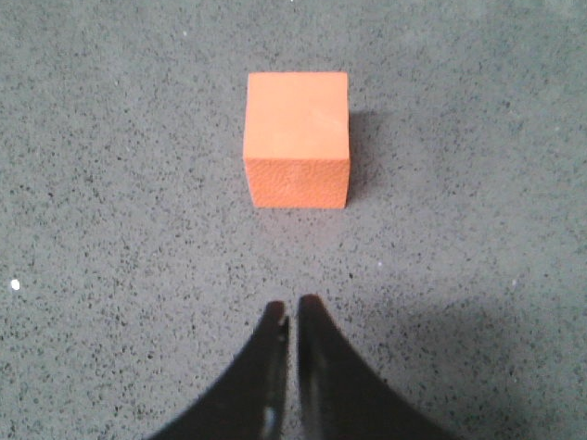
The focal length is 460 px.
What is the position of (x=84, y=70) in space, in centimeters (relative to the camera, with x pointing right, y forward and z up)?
(-16.3, 35.7, 11.7)

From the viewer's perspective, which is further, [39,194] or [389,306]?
[39,194]

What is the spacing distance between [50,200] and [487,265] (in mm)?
280

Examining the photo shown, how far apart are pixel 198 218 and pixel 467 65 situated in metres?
0.231

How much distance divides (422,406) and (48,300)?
219mm

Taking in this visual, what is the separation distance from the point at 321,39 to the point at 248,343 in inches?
12.84

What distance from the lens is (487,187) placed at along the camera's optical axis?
0.298 m

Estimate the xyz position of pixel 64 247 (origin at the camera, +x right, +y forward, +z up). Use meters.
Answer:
(-0.143, 0.288, -0.017)

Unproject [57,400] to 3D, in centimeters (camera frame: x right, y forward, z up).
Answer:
(-12.6, 24.7, -9.6)

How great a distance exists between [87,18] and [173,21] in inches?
2.94

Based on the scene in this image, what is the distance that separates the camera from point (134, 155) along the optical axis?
0.319 m

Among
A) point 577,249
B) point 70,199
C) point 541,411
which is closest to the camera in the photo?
point 541,411

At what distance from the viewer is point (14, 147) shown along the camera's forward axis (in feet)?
1.064

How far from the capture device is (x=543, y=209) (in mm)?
289

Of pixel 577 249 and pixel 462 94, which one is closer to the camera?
pixel 577 249

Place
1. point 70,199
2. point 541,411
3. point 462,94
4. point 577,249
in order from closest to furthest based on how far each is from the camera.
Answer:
point 541,411
point 577,249
point 70,199
point 462,94

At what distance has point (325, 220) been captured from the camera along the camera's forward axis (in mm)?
292

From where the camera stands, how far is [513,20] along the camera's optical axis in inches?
14.43

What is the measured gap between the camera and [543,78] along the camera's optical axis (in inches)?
13.30

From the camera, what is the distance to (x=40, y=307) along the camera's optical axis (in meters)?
0.271

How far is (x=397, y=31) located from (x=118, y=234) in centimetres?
26.4

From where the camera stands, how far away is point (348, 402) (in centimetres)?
7.1

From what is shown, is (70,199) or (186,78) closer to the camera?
(70,199)
